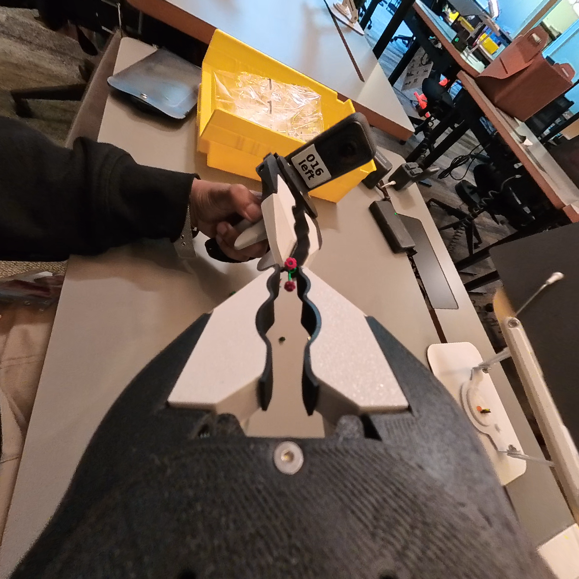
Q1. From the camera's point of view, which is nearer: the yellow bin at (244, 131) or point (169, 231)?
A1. Point (169, 231).

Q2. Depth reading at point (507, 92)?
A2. 1569 mm.

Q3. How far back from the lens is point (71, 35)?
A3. 1296 mm.

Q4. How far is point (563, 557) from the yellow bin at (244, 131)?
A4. 811 mm.

